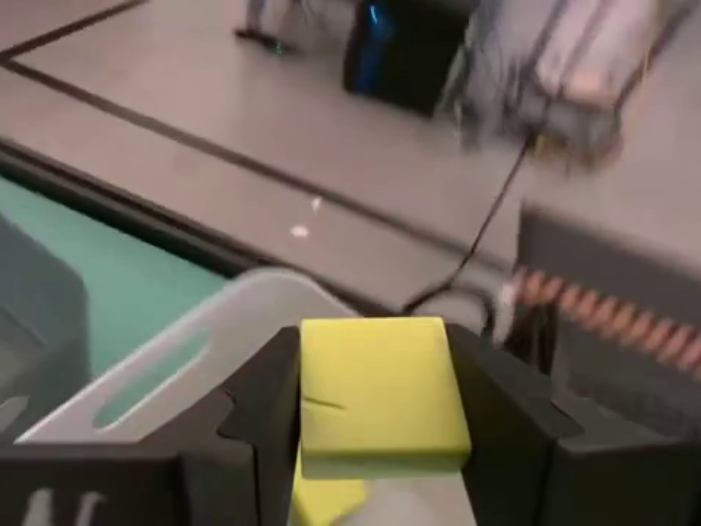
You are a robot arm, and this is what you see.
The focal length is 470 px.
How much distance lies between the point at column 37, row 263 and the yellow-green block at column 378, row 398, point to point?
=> The direct distance between the point at column 37, row 263 and the yellow-green block at column 378, row 398 works out to 0.17 m.
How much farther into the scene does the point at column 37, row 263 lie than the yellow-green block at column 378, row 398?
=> The additional distance from the camera to the point at column 37, row 263, beyond the yellow-green block at column 378, row 398, is 0.10 m.
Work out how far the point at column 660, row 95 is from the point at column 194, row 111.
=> The actual distance between the point at column 660, row 95 and the point at column 194, row 111 is close to 2.83 m.
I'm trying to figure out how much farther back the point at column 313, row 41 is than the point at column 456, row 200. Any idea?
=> The point at column 313, row 41 is more remote from the camera than the point at column 456, row 200 by 0.62 m.
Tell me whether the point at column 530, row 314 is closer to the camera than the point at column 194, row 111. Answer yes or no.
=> yes
